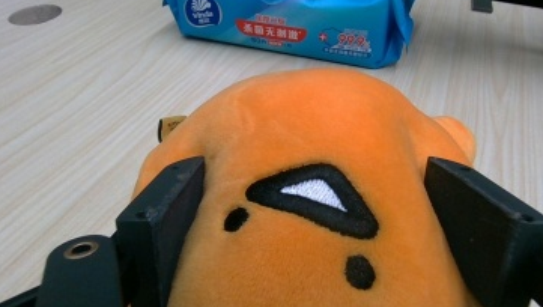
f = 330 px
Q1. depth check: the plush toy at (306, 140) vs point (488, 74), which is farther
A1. point (488, 74)

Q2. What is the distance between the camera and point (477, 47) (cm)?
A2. 29.9

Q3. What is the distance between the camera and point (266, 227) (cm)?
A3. 7.3

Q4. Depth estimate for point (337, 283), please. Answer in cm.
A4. 6.6

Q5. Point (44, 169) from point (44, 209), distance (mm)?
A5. 33

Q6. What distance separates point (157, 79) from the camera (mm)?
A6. 271

